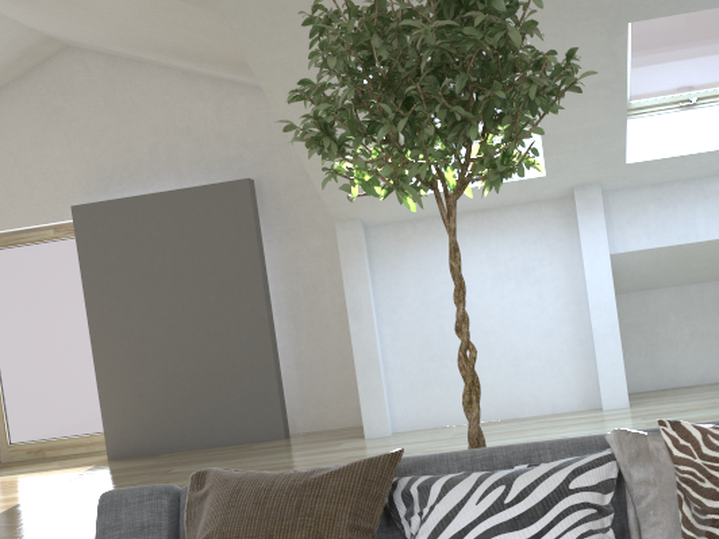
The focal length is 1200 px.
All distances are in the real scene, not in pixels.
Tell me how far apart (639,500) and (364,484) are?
2.03ft

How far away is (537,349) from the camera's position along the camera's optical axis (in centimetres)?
932

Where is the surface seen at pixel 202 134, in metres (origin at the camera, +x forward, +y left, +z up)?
(10.63, 1.38, 1.18)

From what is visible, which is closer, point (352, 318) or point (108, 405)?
point (352, 318)

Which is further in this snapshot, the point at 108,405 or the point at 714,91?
the point at 108,405

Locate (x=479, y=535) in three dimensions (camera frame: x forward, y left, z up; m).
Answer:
(2.53, -0.25, -0.57)

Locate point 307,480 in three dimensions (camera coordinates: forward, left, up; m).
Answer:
(2.74, 0.12, -0.49)

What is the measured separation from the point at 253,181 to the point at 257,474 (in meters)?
7.71

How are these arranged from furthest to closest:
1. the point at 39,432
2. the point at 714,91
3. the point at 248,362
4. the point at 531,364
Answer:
the point at 39,432 > the point at 248,362 > the point at 531,364 > the point at 714,91

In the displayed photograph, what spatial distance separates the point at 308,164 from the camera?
8508 millimetres

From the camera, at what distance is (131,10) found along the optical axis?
24.6 ft

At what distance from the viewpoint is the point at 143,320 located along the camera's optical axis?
10394mm

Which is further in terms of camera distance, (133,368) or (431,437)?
(133,368)

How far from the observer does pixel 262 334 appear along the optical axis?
402 inches

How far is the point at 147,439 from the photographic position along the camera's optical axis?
34.1ft

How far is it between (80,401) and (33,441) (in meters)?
0.60

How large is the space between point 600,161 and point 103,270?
14.4ft

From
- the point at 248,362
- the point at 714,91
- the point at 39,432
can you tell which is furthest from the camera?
the point at 39,432

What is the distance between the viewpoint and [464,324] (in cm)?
330

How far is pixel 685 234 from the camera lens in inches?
360

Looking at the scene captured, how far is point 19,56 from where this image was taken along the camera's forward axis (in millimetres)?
10485

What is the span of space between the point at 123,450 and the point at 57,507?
8.32 feet

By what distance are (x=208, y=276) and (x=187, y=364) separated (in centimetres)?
78
